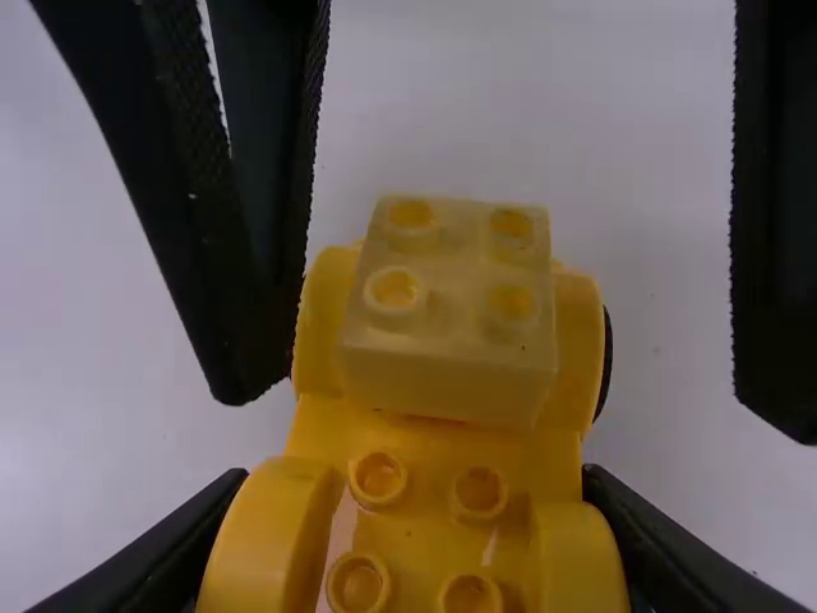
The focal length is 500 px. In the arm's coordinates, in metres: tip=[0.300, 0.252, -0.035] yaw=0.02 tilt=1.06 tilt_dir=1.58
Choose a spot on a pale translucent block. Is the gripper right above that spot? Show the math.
Pale translucent block: pixel (451, 313)
Where the gripper would land: (413, 495)
Offset right in the picture ≈ 0.005 m
Offset up in the picture ≈ 0.019 m
Picture right, in the arm's axes = (cos(yaw), sin(yaw)) = (cos(0.02), sin(0.02)) = (1.000, 0.020)
Picture up, in the arm's axes = (-sin(yaw), cos(yaw)) = (-0.020, 1.000)
Move = offset right × picture right + offset up × picture up = 0.005 × (1.000, 0.020) + 0.019 × (-0.020, 1.000) = (0.005, 0.019) m
Target = tip + move = (0.300, 0.252) + (0.005, 0.019) = (0.305, 0.271) m
Distance to move = √(0.005² + 0.019²) = 0.01965 m
Lined up (within 0.02 m)? 0.01965 < 0.02, so yes
